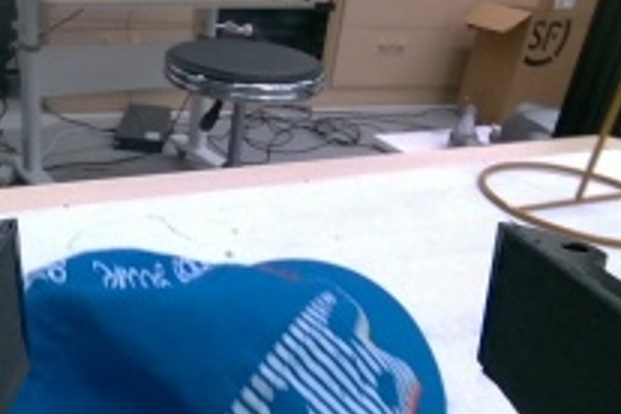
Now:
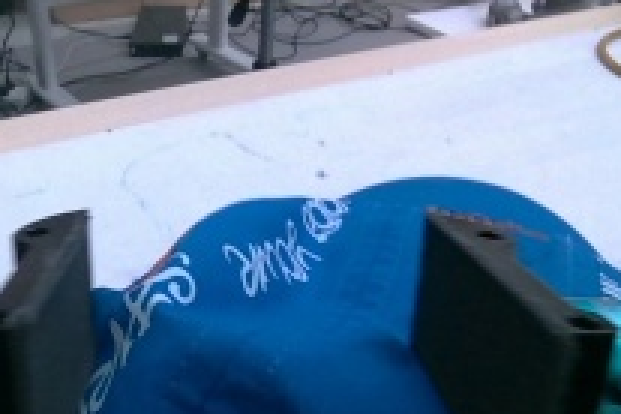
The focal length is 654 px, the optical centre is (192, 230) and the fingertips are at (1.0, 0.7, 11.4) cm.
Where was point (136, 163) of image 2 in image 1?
[82, 233]
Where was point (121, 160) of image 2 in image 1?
[70, 229]
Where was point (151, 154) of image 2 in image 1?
[96, 227]
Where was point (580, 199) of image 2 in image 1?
[426, 289]
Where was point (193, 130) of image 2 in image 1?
[134, 211]
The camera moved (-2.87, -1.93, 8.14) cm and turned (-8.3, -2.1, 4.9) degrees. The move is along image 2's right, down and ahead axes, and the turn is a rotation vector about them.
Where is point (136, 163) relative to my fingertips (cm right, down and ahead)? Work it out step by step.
Match in image 1: (82, 233)
Lens distortion: small
Corrected for the turn = (82, 233) rotated by (8.3, 2.1, -4.9) degrees = (102, 146)
Parallax in x = 102 - 136 = -34 px
Pixels from centre = 102 - 192 = -90 px
Depth = (focal length × move right - pixels from centre × move ahead) / parallax = (654 × (-2.87) - (-90) × 8.14) / (-34) = (-1876.98 - (-732.6)) / (-34) = -1144.38 / (-34) = 33.7 cm
Right of the camera = (x - centre x) × depth / focal length = (136 - 192) × 33.7 / 654 = -2.9 cm
Down from the camera = (y - centre y) × depth / focal length = (163 - 230) × 33.7 / 654 = -3.5 cm
From the fingertips = (right, down, depth) - fingertips = (-2.9, -3.5, 33.7) - (1.0, 0.7, 11.4) = (-3.9, -4.2, 22.3) cm
Between the fingers? no
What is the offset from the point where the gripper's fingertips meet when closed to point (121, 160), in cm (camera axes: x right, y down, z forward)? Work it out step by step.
Match in image 1: (70, 229)
Lens distortion: small
Corrected for the turn = (70, 229) rotated by (8.3, 2.1, -4.9) degrees = (90, 143)
Parallax in x = 90 - 121 = -31 px
Pixels from centre = 90 - 192 = -102 px
Depth = (focal length × move right - pixels from centre × move ahead) / parallax = (654 × (-2.87) - (-102) × 8.14) / (-31) = (-1876.98 - (-830.28)) / (-31) = -1046.7 / (-31) = 33.8 cm
Right of the camera = (x - centre x) × depth / focal length = (121 - 192) × 33.8 / 654 = -3.7 cm
Down from the camera = (y - centre y) × depth / focal length = (160 - 230) × 33.8 / 654 = -3.6 cm
From the fingertips = (right, down, depth) - fingertips = (-3.7, -3.6, 33.8) - (1.0, 0.7, 11.4) = (-4.7, -4.3, 22.4) cm
Between the fingers? no
